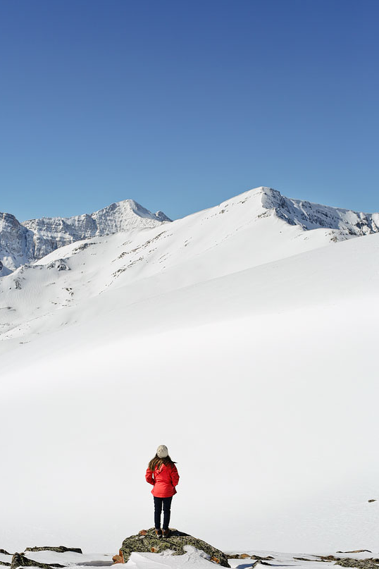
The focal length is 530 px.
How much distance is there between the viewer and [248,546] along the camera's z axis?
33.0 ft

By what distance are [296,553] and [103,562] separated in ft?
12.2

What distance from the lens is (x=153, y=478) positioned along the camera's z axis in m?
8.37

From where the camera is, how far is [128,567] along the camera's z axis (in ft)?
22.6

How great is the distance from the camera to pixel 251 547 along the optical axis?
1002cm

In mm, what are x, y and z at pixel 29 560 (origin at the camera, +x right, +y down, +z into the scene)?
(-2099, 3671, 6772)

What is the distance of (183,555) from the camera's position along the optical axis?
737 cm

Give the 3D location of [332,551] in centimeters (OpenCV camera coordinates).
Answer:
(253, 480, 935)

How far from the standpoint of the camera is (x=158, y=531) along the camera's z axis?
8.17 m

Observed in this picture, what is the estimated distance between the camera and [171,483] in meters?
8.31

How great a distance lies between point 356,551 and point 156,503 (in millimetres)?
3772

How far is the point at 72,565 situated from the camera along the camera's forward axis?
23.6 feet

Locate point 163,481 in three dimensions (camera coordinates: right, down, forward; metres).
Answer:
(-0.42, 3.17, 8.29)

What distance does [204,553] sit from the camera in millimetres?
7469
